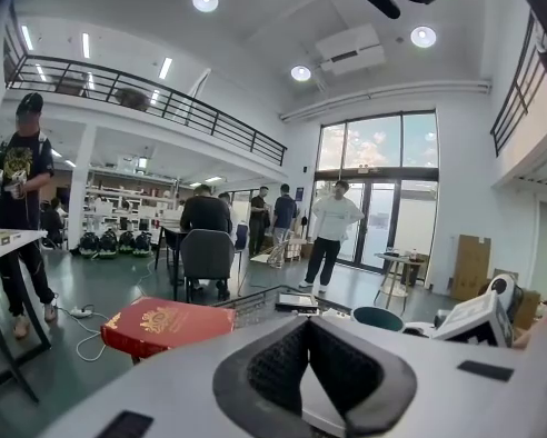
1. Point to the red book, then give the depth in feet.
(166, 326), 0.9 ft
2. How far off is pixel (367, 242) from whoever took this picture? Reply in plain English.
The z-distance from the camera to pixel (367, 242) is 12.2 ft.
